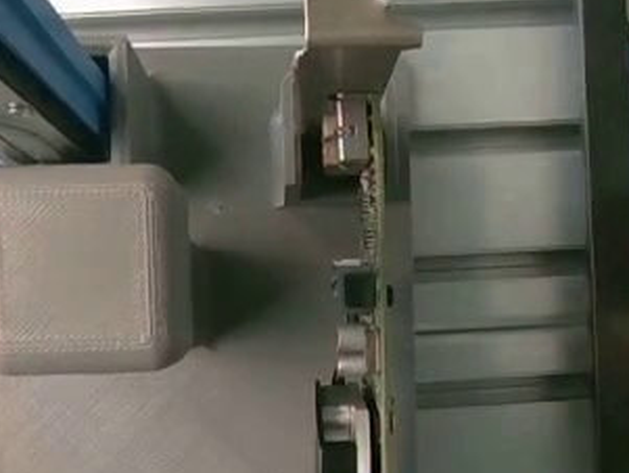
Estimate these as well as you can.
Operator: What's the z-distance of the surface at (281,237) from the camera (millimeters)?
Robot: 254 millimeters.
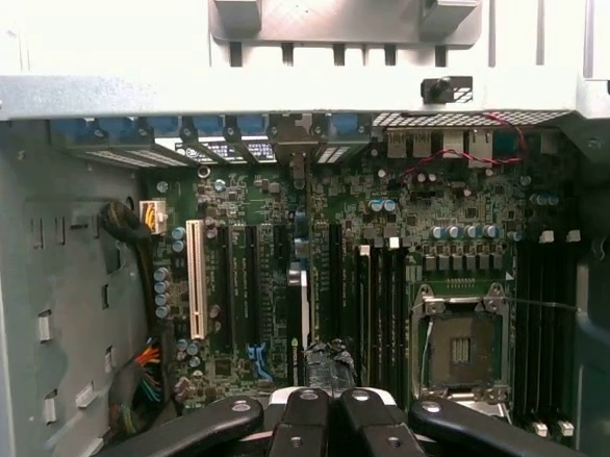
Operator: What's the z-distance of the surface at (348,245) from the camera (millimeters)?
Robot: 305 millimeters.
